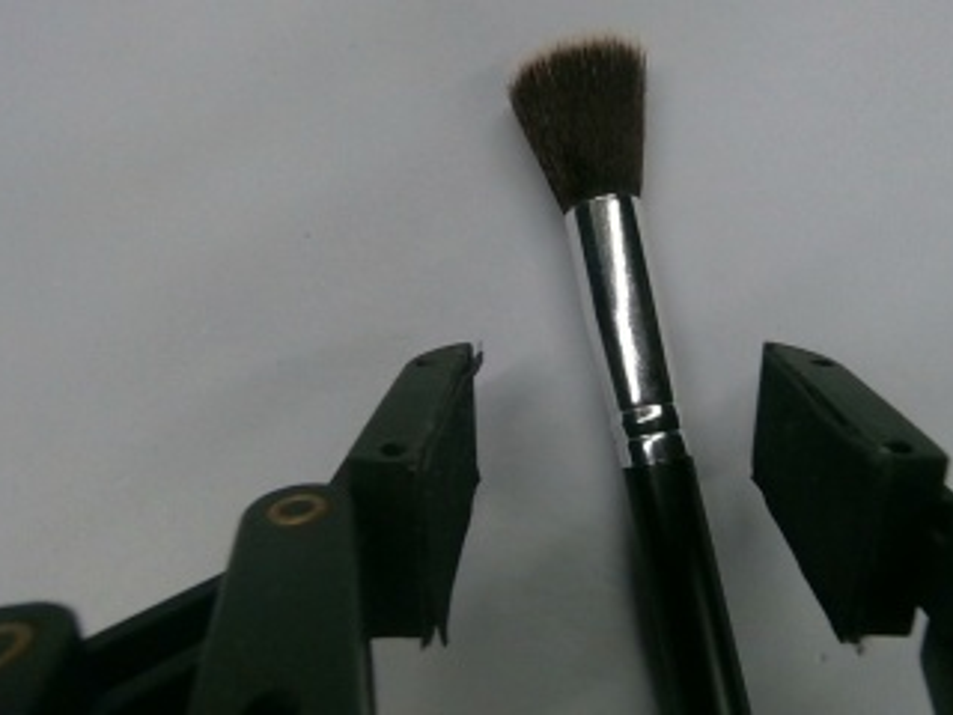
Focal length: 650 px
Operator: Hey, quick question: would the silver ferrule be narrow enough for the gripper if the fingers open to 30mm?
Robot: Yes
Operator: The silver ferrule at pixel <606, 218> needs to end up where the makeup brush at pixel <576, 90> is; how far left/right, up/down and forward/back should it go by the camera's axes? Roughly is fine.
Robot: Left: 5mm, then up: 20mm, then back: 6mm
